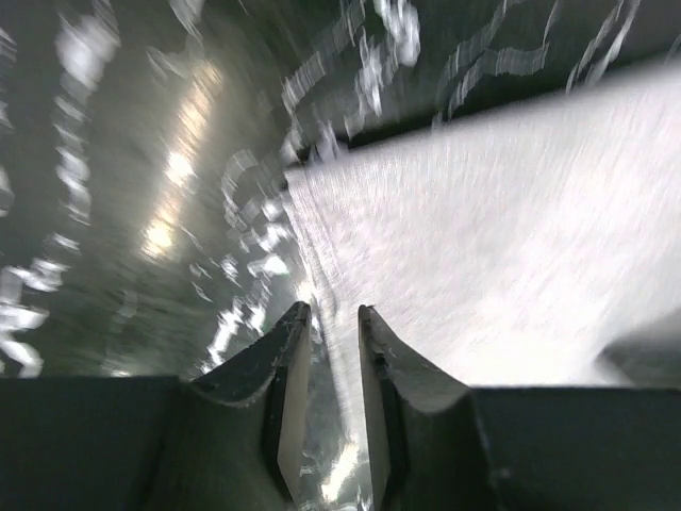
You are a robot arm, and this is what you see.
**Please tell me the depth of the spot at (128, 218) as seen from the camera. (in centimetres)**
Approximately 22.3 cm.

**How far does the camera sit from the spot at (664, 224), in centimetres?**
Roughly 26.0 cm.

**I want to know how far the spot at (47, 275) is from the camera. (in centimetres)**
Roughly 23.3 cm from the viewpoint.

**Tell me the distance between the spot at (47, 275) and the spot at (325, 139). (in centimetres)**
That's roughly 17.4 cm.

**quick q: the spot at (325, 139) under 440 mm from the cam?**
yes

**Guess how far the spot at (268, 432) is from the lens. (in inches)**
Maybe 2.7 in.

